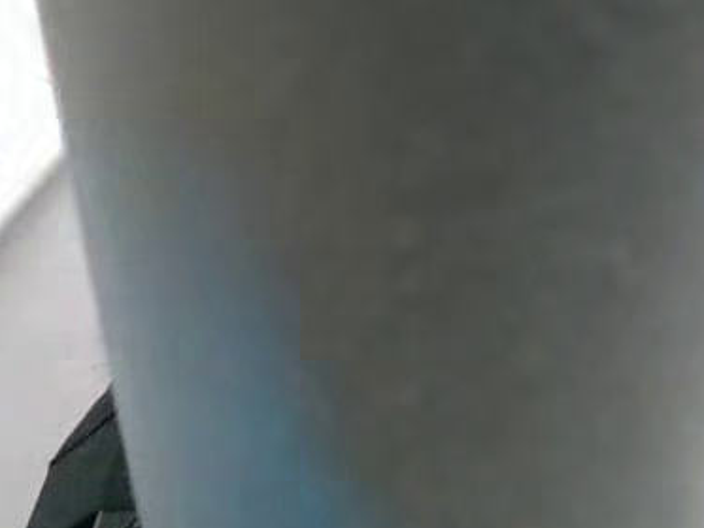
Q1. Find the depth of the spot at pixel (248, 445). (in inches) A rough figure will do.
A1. 2 inches

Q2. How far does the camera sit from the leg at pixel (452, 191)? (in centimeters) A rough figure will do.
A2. 4 centimeters

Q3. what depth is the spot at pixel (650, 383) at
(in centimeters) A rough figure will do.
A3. 5 centimeters

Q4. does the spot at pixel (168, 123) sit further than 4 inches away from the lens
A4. Nope

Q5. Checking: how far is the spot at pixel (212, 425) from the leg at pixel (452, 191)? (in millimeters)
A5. 22 millimeters

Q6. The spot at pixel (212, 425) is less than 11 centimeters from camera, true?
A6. Yep

